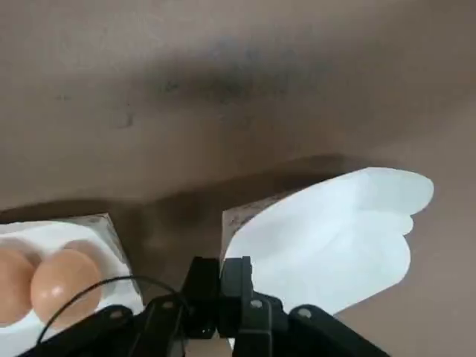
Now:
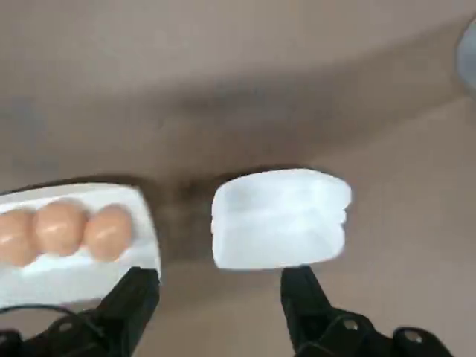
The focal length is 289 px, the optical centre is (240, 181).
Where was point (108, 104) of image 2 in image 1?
[45, 94]
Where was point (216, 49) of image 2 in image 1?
out of view
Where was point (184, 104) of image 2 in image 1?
[163, 86]
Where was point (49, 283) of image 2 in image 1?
out of view
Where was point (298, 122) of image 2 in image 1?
[338, 101]
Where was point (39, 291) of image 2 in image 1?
out of view
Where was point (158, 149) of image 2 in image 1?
[132, 156]
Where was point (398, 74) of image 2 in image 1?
out of view
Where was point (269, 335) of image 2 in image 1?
out of view
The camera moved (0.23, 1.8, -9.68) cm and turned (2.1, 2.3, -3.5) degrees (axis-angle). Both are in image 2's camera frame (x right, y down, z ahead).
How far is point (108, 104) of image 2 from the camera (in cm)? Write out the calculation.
In image 1: (45, 94)
Lens distortion: small
Corrected for the turn = (45, 94) rotated by (-2.1, -2.3, 3.5) degrees = (36, 91)
Disparity in x = 36 - 108 = -72 px
Pixels from centre = 36 - 240 = -204 px
Depth = (focal length * move right - pixels from centre * move ahead) / disparity = (289 * 0.23 - (-204) * (-9.68)) / (-72) = (66.47 - 1974.72) / (-72) = -1908.25 / (-72) = 26.5 cm
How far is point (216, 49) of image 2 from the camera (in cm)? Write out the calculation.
In image 1: out of view, so can't triangulate
Depth by eye ~ 26.2 cm
